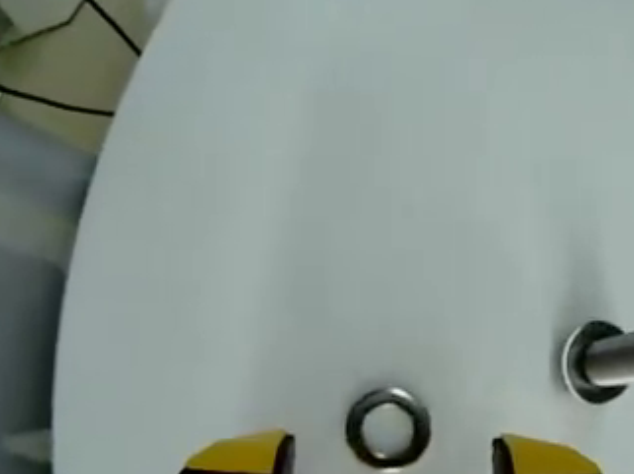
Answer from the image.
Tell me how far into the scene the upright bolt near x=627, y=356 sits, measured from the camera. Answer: 10.5 cm
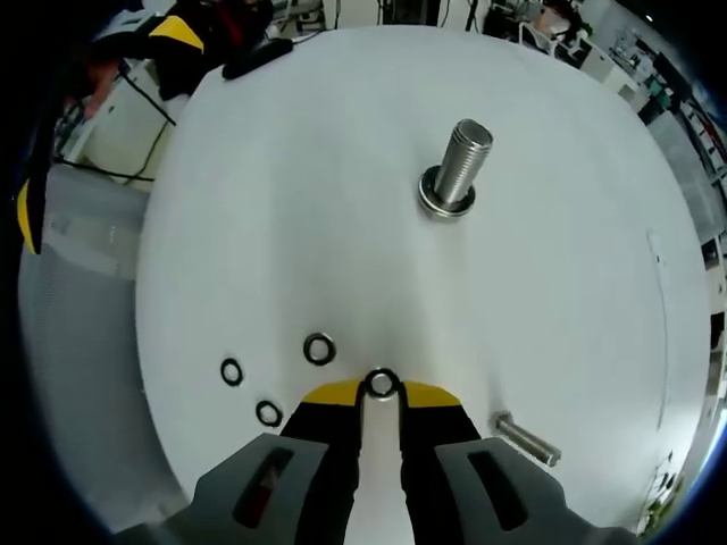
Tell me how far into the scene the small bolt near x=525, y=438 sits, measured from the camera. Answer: 8.4 cm
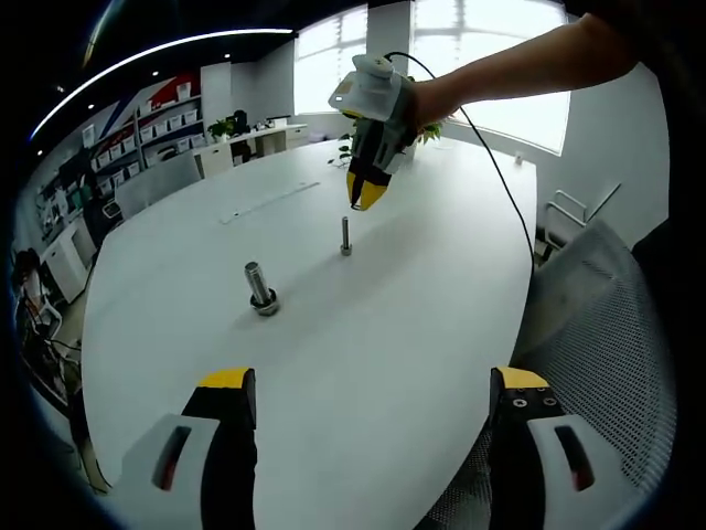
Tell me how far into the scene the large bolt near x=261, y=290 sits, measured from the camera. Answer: 24.3 cm
